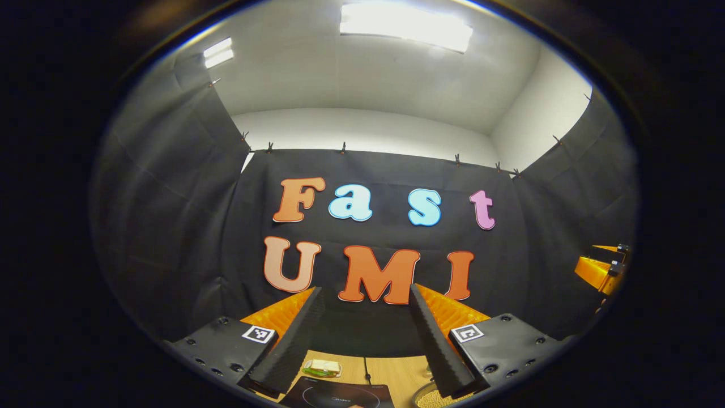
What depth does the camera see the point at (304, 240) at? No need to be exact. 77 centimeters.
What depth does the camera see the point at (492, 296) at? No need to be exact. 58 centimeters.
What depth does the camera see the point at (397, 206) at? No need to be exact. 86 centimeters.
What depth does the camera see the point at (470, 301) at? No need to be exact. 60 centimeters.
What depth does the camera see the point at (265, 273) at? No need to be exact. 70 centimeters.
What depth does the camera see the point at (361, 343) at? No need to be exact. 57 centimeters.
